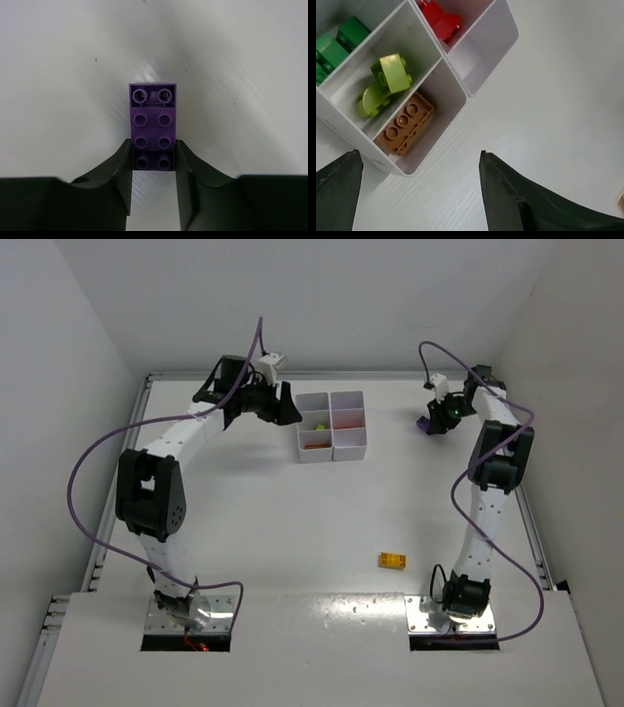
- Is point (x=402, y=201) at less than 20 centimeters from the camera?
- No.
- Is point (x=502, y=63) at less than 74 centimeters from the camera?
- Yes.
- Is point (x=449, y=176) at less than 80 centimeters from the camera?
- Yes.
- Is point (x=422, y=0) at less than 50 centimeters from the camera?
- Yes.
